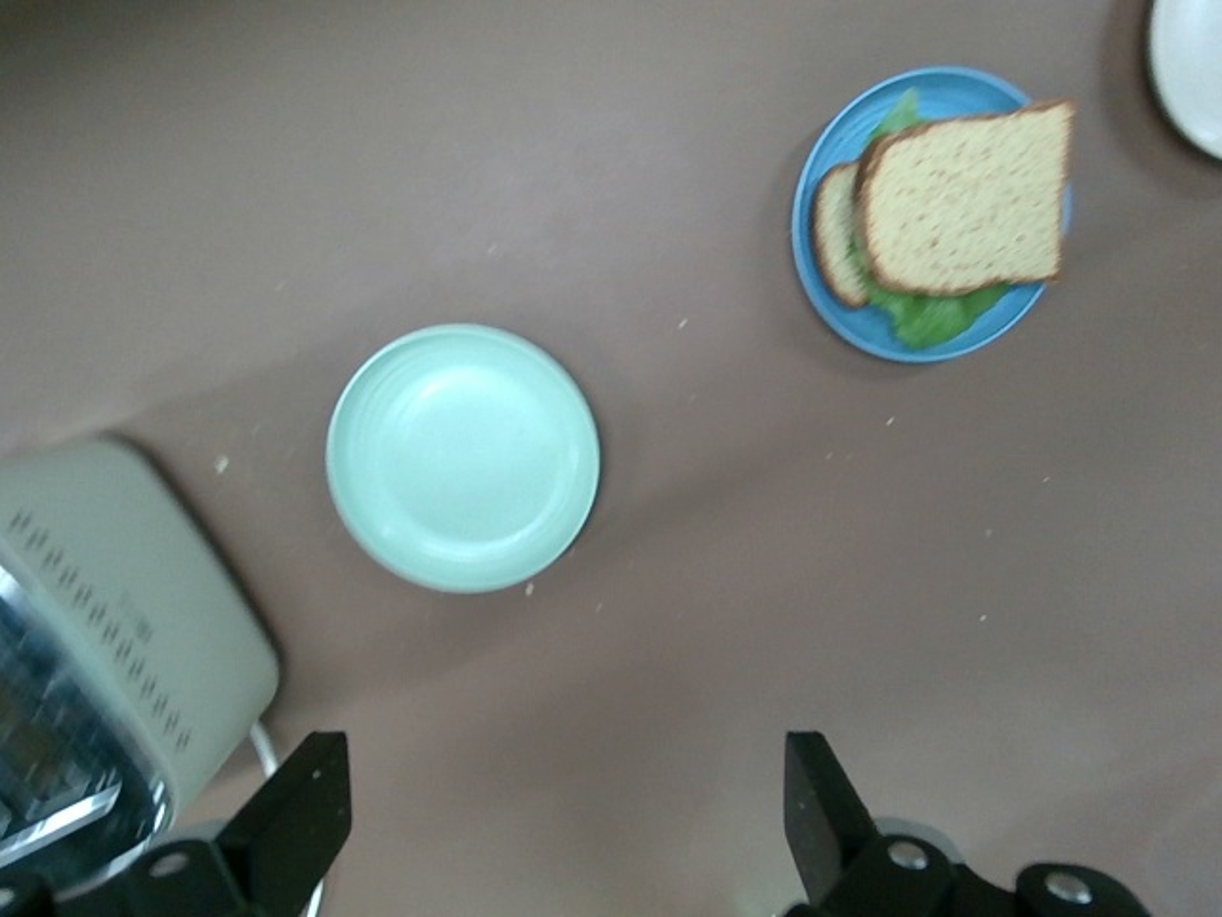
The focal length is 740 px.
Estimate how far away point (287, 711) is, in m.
0.61
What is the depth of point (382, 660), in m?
0.61
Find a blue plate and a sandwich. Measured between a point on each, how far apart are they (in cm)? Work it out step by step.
Blue plate: at (951, 90), depth ≈ 52.3 cm
Sandwich: at (944, 218), depth ≈ 48.5 cm
Gap across the image ≈ 10.7 cm
Depth gap = 52.3 - 48.5 = 3.8 cm
Straight-line distance = √(gap across the image² + depth gap²) = √(10.7² + 3.8²) = 11.4 cm
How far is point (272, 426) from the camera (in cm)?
56.0
